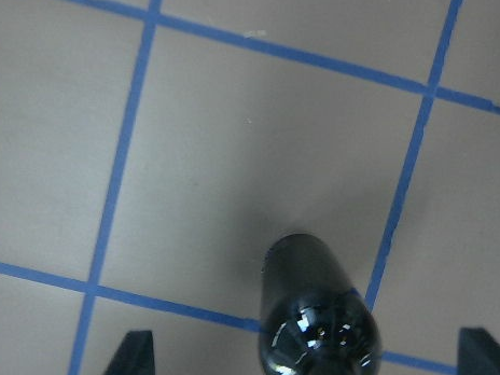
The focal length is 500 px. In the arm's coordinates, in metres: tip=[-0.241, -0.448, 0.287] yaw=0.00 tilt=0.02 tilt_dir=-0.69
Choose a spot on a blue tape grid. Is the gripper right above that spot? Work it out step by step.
Blue tape grid: at (151, 16)
Spot straight below the gripper: (273, 187)
Error right in the picture ≈ -0.105 m
Error up in the picture ≈ 0.150 m
Picture right, in the arm's axes = (cos(yaw), sin(yaw)) = (cos(0.00), sin(0.00)) = (1.000, 0.000)
Picture up, in the arm's axes = (-sin(yaw), cos(yaw)) = (0.000, 1.000)
Move = error right · picture right + error up · picture up = -0.105 · (1.000, 0.000) + 0.150 · (0.000, 1.000) = (-0.105, 0.150) m
New position = tip + move = (-0.241, -0.448) + (-0.105, 0.150) = (-0.346, -0.298) m
Length of the move = √((-0.105)² + 0.150²) = 0.183 m
Lined up (within 0.02 m)? 0.183 ≥ 0.02, so no
